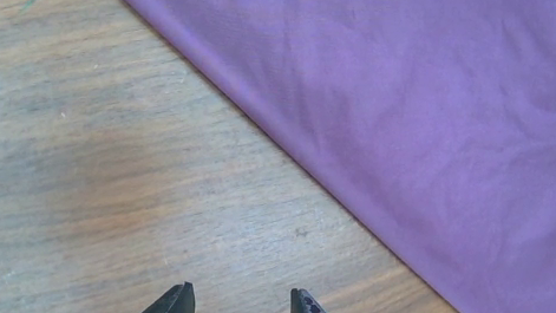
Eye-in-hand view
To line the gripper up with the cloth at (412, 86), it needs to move 9.9 cm right.
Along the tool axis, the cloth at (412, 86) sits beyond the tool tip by 16.8 cm.
